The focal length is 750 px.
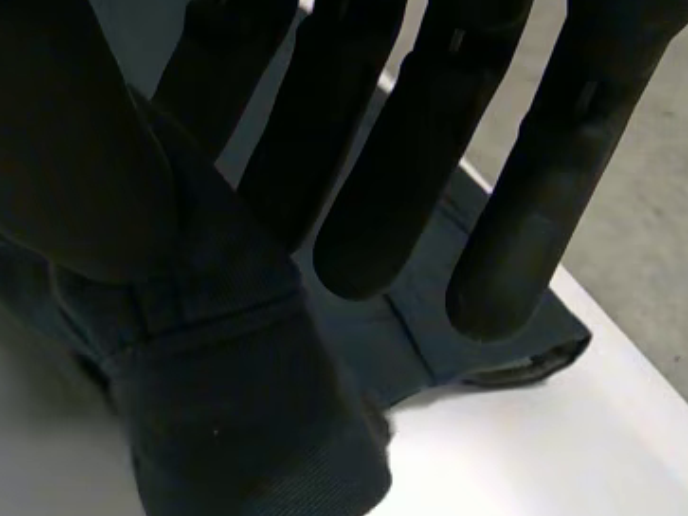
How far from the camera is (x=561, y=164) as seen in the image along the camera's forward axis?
0.421ft

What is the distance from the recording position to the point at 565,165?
128 millimetres

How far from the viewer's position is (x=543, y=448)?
1.272 feet

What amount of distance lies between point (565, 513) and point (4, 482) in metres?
0.271

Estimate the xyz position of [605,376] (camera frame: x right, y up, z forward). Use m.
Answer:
(0.183, -0.085, 0.543)

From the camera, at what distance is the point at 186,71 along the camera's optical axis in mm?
136

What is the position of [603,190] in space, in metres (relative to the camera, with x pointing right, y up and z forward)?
(0.217, 0.055, 0.662)

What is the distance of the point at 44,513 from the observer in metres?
0.174

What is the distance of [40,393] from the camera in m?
0.197

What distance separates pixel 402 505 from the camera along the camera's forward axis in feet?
0.904

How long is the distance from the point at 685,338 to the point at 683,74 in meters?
0.213

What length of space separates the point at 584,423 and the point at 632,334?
0.246 m

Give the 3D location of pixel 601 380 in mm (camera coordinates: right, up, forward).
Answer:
(177, -86, 533)

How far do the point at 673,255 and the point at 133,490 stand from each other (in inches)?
22.07

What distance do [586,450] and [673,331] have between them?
0.274 metres

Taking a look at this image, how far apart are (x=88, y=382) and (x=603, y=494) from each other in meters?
0.297

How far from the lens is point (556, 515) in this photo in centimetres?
34.9

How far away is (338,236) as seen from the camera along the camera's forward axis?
0.139 meters
